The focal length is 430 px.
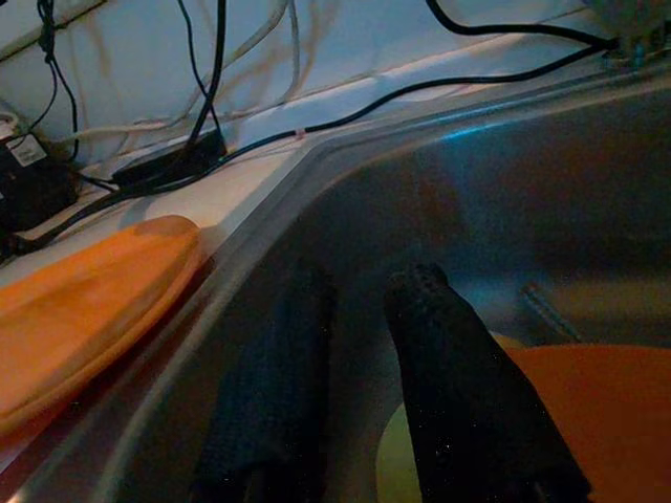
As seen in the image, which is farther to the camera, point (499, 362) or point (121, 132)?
point (121, 132)

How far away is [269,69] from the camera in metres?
0.432

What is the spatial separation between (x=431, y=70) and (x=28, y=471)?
1.286 ft

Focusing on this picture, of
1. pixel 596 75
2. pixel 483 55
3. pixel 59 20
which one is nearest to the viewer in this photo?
pixel 596 75

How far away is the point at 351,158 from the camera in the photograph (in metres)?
0.335

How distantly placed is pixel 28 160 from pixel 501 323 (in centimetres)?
60.7

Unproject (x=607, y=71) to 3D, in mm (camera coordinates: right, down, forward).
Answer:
(188, -117, 285)

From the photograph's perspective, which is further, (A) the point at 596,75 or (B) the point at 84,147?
(B) the point at 84,147

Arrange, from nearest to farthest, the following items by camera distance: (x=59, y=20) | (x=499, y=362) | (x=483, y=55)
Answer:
(x=499, y=362), (x=483, y=55), (x=59, y=20)

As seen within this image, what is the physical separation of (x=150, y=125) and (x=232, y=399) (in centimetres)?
51.4

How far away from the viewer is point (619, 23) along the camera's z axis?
0.264 meters

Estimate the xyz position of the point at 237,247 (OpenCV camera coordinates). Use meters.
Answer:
(-0.062, 0.004, 0.261)

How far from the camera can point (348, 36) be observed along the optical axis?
39.4 centimetres

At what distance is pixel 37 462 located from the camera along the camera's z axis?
153mm

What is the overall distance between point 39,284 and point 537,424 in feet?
0.947

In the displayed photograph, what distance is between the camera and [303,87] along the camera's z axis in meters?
0.435

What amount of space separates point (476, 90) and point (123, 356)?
0.338 metres

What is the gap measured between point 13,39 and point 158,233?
430 mm

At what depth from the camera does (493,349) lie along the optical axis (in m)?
0.067

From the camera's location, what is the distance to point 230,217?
331mm

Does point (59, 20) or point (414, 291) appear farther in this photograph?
point (59, 20)

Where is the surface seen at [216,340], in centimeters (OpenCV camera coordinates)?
(-5.6, 4.6, 19.3)

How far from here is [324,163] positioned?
347 millimetres
